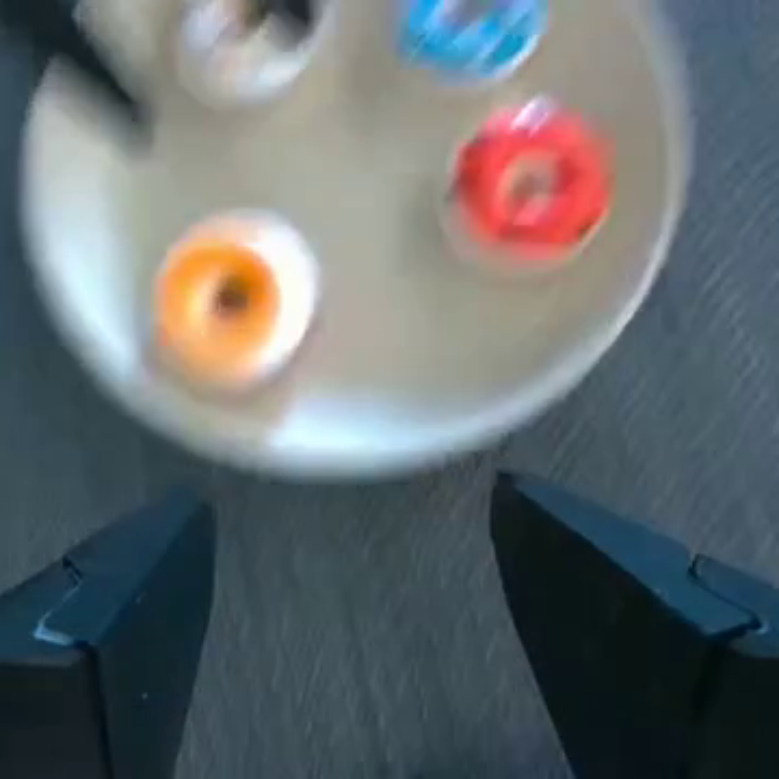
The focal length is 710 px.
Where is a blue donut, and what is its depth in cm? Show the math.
Location: (474, 46)
Edge pixels: (401, 40), (537, 40)
Apparent size = 537 − 401 = 136 px
Real size ≈ 4.1 cm
Depth = focal length × real size / apparent size = 710 × 4.1 / 136 = 21.4 cm
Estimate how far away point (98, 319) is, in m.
0.21
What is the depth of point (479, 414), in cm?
20.4
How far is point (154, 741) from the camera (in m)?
0.07
